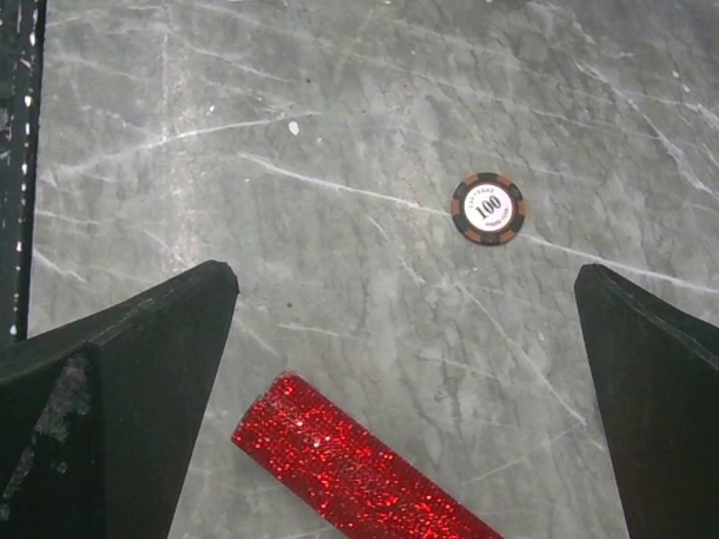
Find the true width of the poker chip located at (487, 207).
1: 77mm
2: 40mm

2

What's farther from the viewpoint: the poker chip located at (487, 207) or the red glitter microphone located at (365, 489)?
1: the red glitter microphone
2: the poker chip

2

